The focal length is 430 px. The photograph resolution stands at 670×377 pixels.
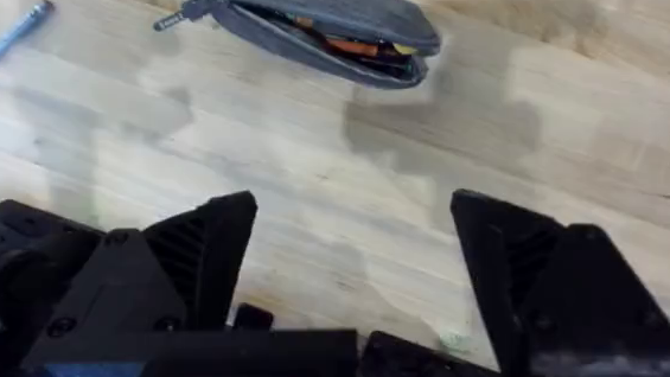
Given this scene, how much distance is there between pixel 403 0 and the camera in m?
0.417

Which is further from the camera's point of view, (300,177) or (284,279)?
(284,279)

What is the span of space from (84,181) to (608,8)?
1.993 ft

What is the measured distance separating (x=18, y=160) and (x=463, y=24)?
1.791 feet

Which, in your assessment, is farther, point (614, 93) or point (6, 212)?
point (6, 212)

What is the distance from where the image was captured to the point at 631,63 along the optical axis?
410 millimetres

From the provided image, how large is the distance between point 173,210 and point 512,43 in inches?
16.79

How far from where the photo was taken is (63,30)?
48.7 cm

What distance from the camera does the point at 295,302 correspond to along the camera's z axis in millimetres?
551

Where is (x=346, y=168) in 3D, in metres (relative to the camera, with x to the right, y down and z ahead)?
(0.013, -0.022, 0.487)

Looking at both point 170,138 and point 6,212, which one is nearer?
point 170,138

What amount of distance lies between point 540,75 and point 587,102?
56 millimetres

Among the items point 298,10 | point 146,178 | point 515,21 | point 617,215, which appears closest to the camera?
point 298,10

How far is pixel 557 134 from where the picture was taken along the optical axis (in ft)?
1.448

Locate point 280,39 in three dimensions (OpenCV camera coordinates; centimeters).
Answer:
(-4.8, -13.3, 38.3)

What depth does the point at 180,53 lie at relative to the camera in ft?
1.561

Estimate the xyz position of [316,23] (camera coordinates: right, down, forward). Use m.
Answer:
(-0.016, -0.141, 0.365)

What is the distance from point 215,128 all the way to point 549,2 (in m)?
0.372

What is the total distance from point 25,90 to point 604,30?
0.634m

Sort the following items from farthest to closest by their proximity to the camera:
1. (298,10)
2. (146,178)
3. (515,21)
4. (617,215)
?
1. (146,178)
2. (617,215)
3. (515,21)
4. (298,10)

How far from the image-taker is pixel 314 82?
46.3 cm

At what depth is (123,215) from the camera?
21.56 inches

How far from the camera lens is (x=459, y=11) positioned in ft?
1.376
